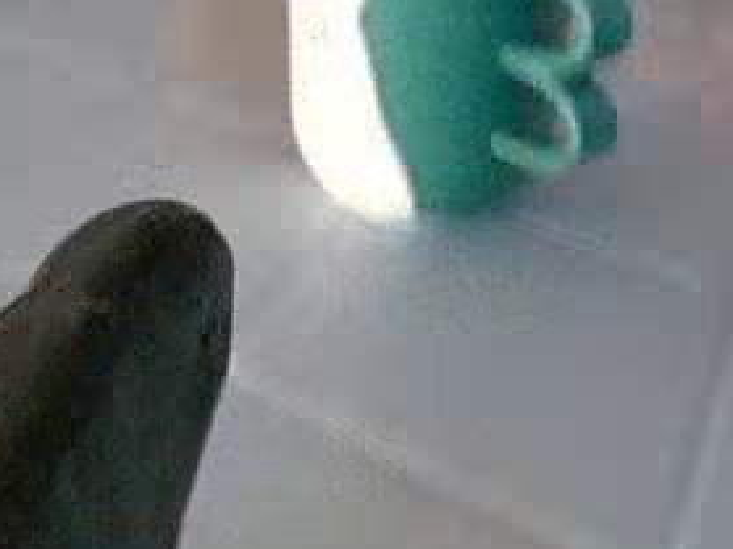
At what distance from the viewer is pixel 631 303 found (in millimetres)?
279

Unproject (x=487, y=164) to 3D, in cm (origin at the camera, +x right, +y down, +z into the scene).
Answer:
(3.3, -3.0, 28.7)

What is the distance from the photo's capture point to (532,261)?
0.960 feet

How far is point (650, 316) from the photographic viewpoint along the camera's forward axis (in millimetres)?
273

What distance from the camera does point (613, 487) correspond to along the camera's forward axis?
0.723ft

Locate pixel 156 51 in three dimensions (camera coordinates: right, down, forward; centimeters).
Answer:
(-7.9, -8.5, 41.4)

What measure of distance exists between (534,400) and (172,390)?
16.7 cm

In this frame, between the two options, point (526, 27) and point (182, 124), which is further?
point (182, 124)

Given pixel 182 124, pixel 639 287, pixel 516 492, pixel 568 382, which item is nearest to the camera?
pixel 516 492

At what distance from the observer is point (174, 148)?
342 mm

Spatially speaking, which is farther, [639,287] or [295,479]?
[639,287]

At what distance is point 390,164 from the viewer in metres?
0.286

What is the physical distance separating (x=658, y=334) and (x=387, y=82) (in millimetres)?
95

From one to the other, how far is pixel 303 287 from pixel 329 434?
0.057 m

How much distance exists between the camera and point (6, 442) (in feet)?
0.222

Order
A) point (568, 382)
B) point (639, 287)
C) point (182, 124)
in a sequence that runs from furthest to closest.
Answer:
point (182, 124), point (639, 287), point (568, 382)

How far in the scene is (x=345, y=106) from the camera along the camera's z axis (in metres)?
0.287

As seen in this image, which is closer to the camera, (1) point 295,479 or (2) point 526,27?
(1) point 295,479

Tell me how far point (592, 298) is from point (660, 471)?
6.5 cm

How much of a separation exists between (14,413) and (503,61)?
219mm

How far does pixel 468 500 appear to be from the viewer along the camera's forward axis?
0.216 metres

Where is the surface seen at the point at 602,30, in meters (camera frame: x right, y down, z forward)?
(0.058, -0.060, 0.254)
